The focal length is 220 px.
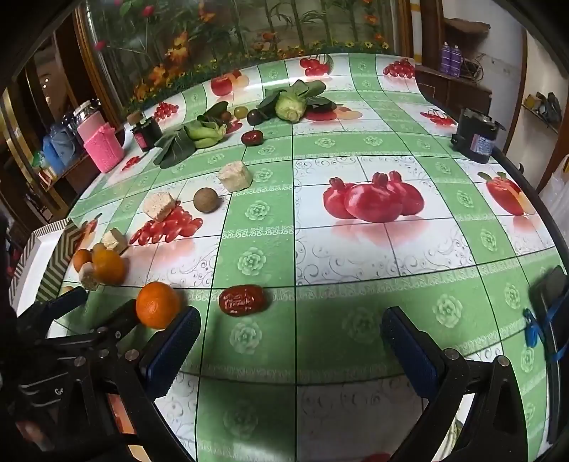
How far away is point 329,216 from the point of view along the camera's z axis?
165 mm

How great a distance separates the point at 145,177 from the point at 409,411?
0.389 meters

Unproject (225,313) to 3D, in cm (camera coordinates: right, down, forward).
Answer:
(-4.1, 4.4, 13.0)

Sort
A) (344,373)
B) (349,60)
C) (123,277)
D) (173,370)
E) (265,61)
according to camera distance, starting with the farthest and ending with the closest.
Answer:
(265,61), (349,60), (123,277), (344,373), (173,370)

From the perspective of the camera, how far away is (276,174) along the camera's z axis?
207 mm

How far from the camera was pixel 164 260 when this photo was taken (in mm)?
164

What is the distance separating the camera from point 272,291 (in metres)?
0.135

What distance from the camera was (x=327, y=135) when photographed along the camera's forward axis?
0.244 metres

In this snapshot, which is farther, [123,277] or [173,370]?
[123,277]

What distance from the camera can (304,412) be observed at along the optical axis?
0.088 metres

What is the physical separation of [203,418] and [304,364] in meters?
0.070

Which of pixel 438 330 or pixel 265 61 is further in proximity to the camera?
pixel 265 61

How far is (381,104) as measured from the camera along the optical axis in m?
0.306

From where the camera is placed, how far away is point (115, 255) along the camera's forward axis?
151 mm

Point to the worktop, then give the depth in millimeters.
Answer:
(355, 248), 144 millimeters

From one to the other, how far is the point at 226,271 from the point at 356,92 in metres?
0.422

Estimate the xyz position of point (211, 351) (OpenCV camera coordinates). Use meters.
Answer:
(-0.048, 0.065, 0.115)

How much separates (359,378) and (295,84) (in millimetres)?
392
